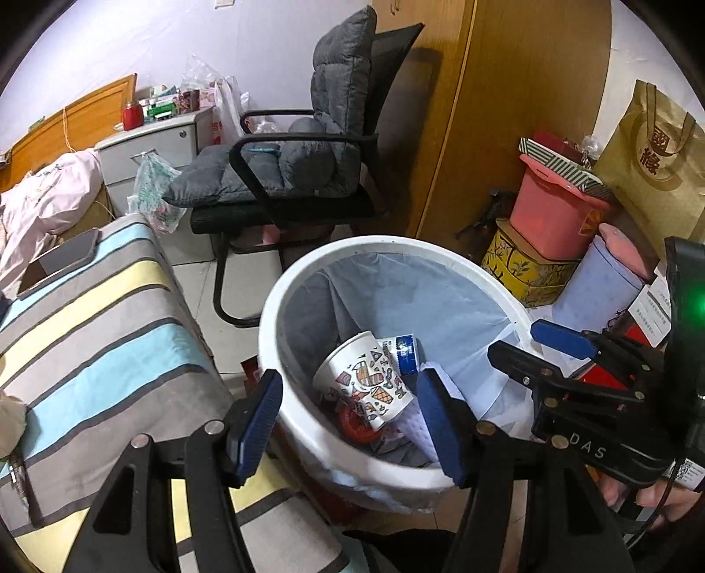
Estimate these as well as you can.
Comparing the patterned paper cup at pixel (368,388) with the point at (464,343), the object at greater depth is the point at (464,343).
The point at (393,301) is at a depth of 31.4 centimetres.
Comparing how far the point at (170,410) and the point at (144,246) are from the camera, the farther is the point at (144,246).
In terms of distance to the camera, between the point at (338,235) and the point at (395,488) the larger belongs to the point at (338,235).
